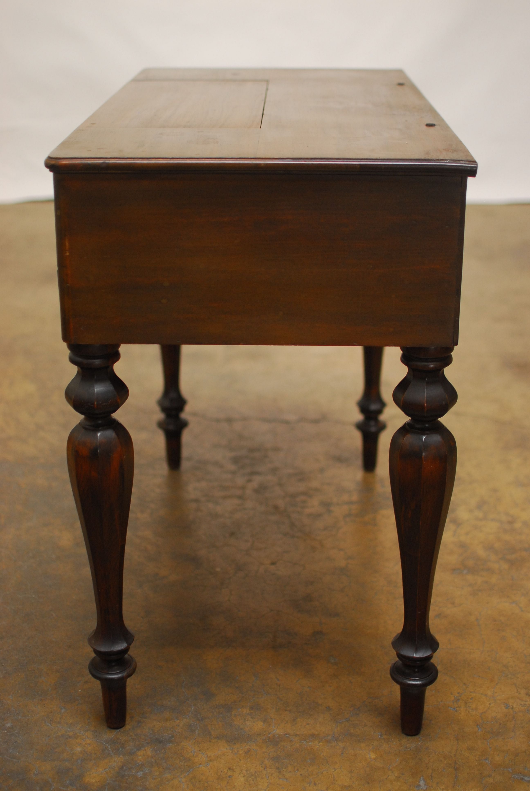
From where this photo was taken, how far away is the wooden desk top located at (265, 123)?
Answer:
1.77 meters
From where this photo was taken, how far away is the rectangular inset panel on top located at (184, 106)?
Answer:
1.89 meters
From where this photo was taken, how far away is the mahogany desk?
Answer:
1.62 meters
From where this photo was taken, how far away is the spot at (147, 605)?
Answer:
2.09 meters
